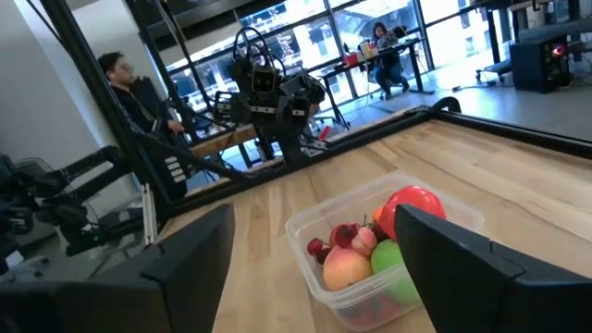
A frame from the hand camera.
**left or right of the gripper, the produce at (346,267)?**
I'd say right.

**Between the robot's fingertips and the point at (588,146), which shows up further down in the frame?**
The robot's fingertips are further down in the frame.

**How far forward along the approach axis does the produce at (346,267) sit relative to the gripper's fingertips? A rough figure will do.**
Approx. 15 centimetres.

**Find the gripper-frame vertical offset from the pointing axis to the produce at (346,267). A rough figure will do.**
The gripper's vertical error to the produce at (346,267), expressed in its own frame, is 15 centimetres down.

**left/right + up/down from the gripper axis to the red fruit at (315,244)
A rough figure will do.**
The gripper should go 1 centimetre to the right and 17 centimetres down.

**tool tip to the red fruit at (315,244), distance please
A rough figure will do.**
Around 28 centimetres, I'd say.

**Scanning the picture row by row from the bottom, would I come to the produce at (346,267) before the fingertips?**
Yes.

